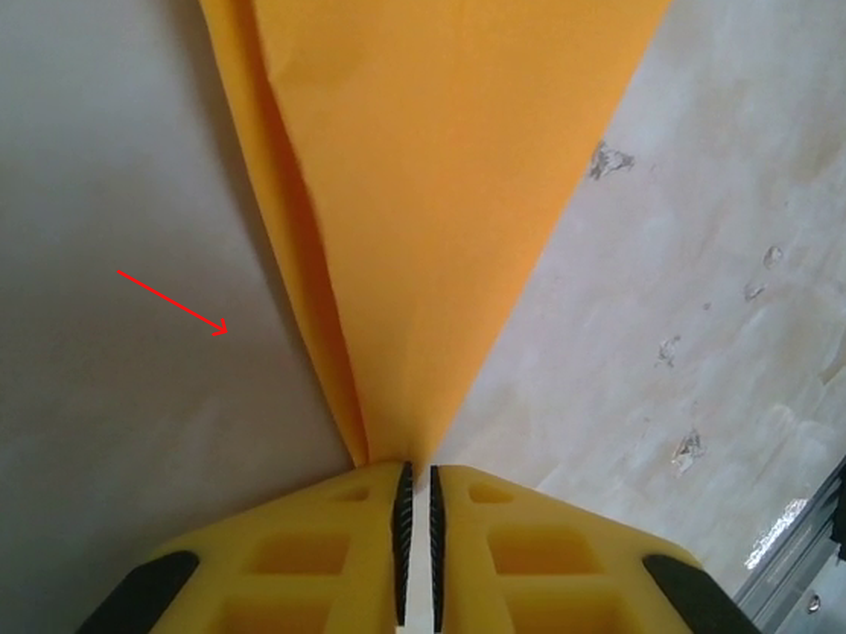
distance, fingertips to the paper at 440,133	5.5 centimeters
